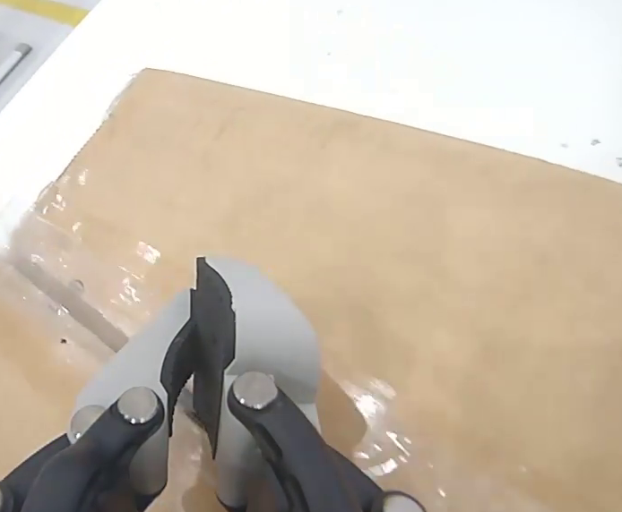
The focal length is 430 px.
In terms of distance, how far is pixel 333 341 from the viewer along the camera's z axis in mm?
128

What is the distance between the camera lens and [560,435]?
107 mm

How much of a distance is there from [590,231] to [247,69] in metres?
0.380

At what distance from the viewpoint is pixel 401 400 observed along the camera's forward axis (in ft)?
0.381

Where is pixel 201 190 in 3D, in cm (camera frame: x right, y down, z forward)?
(-4.5, -2.6, 16.7)

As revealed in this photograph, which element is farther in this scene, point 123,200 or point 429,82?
point 429,82

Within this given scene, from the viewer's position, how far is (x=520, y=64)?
1.212ft

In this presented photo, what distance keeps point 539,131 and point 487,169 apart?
0.745ft

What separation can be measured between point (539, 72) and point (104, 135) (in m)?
0.320

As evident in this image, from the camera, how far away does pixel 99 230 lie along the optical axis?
169 mm

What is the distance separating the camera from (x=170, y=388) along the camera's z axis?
0.087 m

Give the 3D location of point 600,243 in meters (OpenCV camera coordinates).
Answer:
(0.074, -0.003, 0.129)

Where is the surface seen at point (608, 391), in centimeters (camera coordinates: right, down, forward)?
(6.7, 3.1, 11.0)

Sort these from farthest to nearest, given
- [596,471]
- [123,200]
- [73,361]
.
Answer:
[123,200]
[73,361]
[596,471]

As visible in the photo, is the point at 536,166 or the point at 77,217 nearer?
the point at 536,166

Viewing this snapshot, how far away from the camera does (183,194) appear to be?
0.550 feet

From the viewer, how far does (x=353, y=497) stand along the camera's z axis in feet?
0.232

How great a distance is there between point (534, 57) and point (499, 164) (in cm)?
27.5

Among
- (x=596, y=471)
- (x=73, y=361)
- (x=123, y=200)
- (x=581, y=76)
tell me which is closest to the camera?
(x=596, y=471)

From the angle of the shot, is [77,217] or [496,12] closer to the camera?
[77,217]

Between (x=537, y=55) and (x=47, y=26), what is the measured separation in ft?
6.780

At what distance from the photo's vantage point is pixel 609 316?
0.119 m
